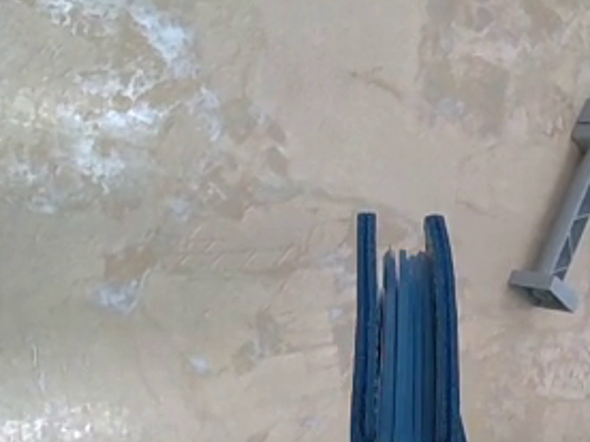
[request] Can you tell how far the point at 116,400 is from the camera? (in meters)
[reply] 0.341 meters
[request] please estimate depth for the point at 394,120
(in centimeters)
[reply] 42.2 centimeters
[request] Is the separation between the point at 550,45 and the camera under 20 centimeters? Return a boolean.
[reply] False
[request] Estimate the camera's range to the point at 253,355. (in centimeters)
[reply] 37.9 centimeters
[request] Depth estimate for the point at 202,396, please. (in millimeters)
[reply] 364 millimeters
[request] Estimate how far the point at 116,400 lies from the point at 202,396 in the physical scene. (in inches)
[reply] 1.5 inches
